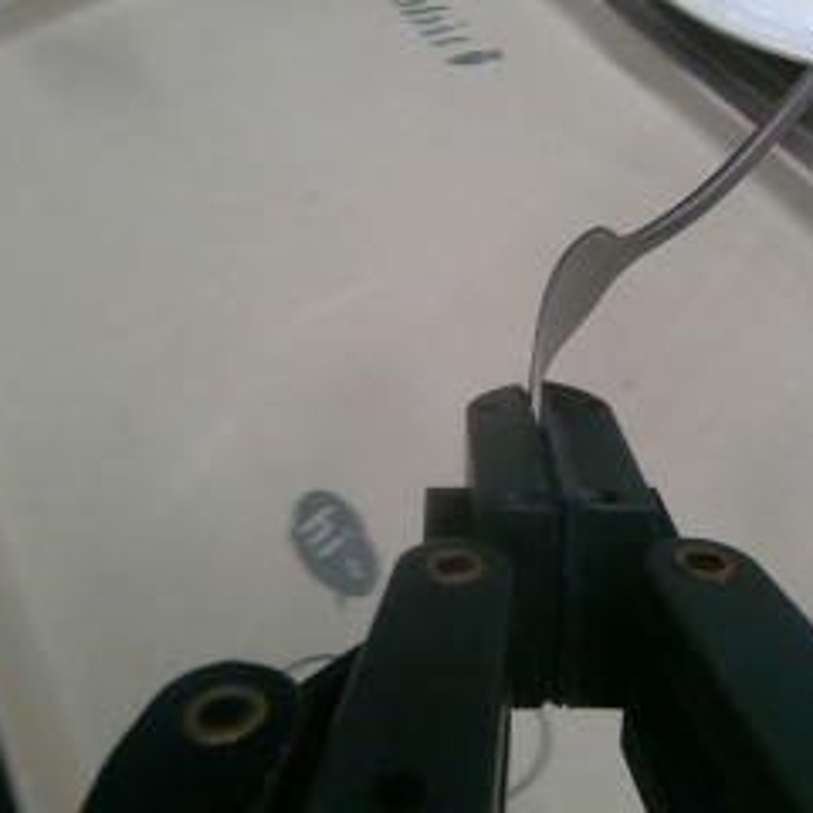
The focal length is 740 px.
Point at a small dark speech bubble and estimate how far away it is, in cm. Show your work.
Position in the image: (333, 550)
Edge pixels: (309, 496), (357, 593)
Apparent size = sqrt((357 - 309)**2 + (593 - 496)**2) = 108 px
Physical size ~ 3.0 cm
Distance = focal length * physical size / apparent size = 740 * 3.0 / 108 = 20.6 cm
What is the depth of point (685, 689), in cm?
6.2
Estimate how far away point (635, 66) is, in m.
0.272
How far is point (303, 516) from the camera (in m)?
0.198
